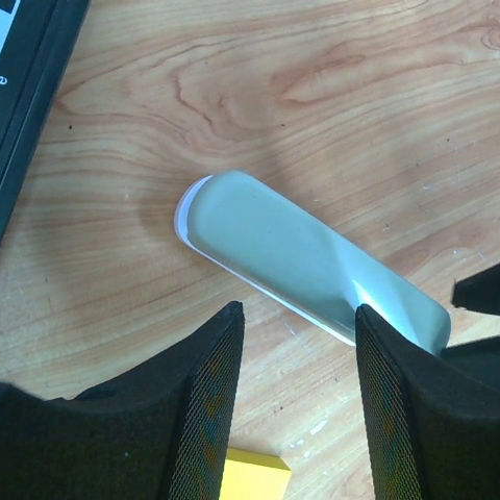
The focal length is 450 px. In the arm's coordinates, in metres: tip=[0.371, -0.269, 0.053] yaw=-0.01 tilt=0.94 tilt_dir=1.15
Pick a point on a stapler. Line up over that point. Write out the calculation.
Stapler: pixel (308, 255)
Where the gripper would land: (297, 310)
Gap right in the picture ≈ 0.003 m
Gap up in the picture ≈ 0.019 m
Picture right, in the arm's axes = (cos(yaw), sin(yaw)) = (cos(-0.01), sin(-0.01)) = (1.000, -0.010)
Picture up, in the arm's axes = (-sin(yaw), cos(yaw)) = (0.010, 1.000)
Move = gap right × picture right + gap up × picture up = 0.003 × (1.000, -0.010) + 0.019 × (0.010, 1.000) = (0.003, 0.019) m
Target = tip + move = (0.371, -0.269) + (0.003, 0.019) = (0.374, -0.250) m
Distance to move = √(0.003² + 0.019²) = 0.019 m
Lined up before the move (within 0.02 m)? 0.019 < 0.02, so yes
